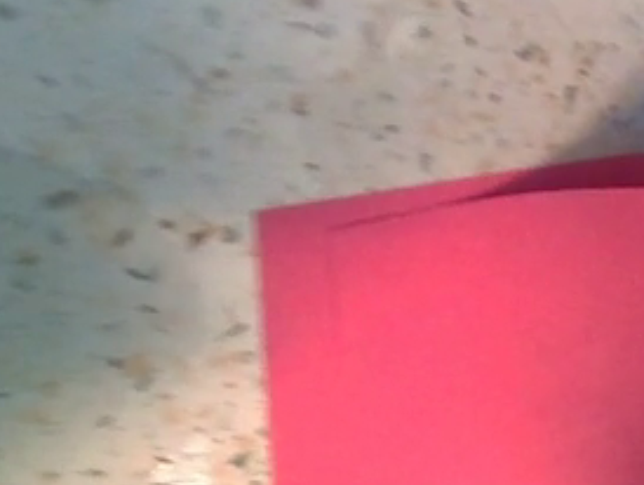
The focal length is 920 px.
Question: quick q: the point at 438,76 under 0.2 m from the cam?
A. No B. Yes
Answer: B

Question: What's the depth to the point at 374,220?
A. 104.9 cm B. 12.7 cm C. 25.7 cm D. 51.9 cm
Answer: B

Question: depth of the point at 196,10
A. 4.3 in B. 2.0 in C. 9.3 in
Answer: A

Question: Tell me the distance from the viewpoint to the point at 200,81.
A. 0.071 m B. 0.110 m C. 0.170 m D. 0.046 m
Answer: B

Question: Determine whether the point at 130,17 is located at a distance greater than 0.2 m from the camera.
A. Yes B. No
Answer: B

